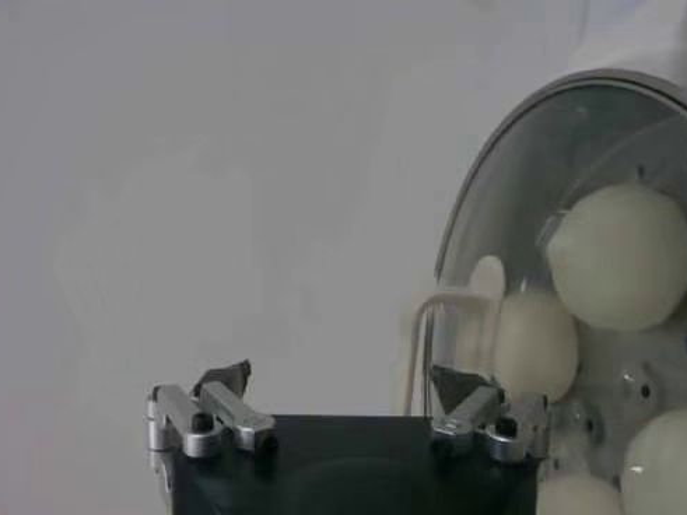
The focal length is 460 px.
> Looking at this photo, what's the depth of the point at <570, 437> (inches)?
12.7 inches
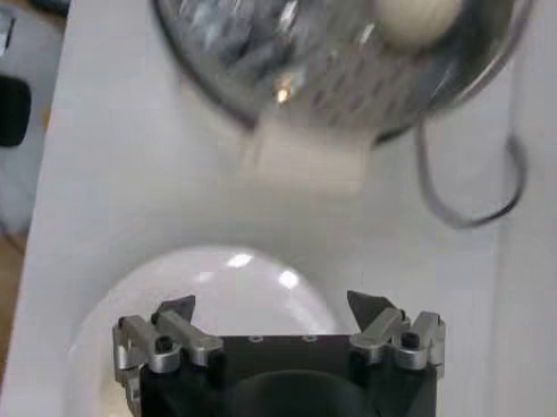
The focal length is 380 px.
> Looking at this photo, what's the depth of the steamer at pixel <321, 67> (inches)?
12.8 inches
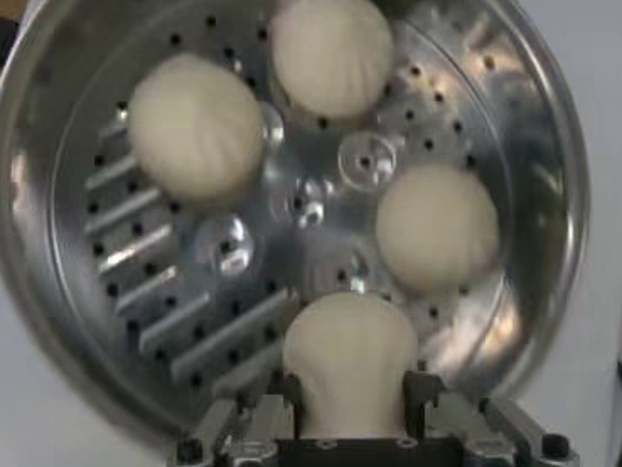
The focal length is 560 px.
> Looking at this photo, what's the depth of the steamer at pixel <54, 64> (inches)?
11.5 inches
